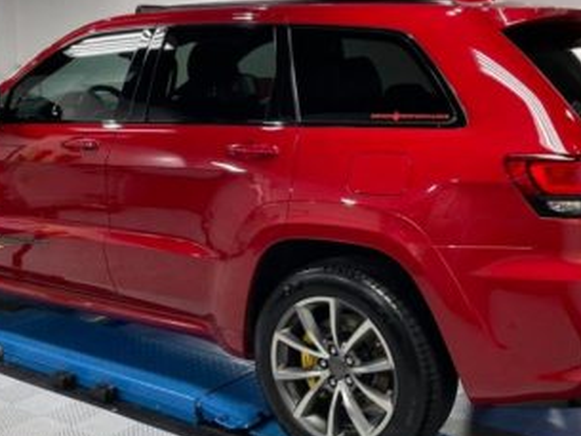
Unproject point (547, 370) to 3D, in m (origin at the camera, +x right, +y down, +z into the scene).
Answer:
(0.76, 0.45, 2.51)

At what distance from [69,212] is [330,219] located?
4.52 ft

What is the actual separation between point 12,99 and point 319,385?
2.05m

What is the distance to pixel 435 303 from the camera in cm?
262

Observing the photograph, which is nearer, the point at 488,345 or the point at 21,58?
the point at 488,345

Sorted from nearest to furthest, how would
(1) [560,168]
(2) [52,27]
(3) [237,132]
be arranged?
(1) [560,168] → (3) [237,132] → (2) [52,27]

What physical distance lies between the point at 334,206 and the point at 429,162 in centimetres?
36

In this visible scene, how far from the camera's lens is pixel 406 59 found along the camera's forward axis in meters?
2.77

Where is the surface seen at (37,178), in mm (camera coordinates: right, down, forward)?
(-1134, -180, 3694)

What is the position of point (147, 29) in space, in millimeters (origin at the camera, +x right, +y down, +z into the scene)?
(-603, -796, 3475)

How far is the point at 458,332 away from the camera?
260 centimetres

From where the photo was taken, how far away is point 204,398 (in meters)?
3.36

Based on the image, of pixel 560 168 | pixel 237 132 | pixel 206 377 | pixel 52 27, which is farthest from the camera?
pixel 52 27

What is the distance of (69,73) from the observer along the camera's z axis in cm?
392

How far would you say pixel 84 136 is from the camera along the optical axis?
3511 mm

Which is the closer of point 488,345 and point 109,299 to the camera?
point 488,345

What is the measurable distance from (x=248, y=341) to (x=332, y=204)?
0.72 meters

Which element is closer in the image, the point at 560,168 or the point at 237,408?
the point at 560,168

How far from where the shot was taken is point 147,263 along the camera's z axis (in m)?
3.34

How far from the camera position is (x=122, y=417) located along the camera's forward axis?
3488mm

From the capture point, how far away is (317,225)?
2804 millimetres

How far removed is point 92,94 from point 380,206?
162 centimetres

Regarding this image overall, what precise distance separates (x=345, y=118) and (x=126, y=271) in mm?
1188
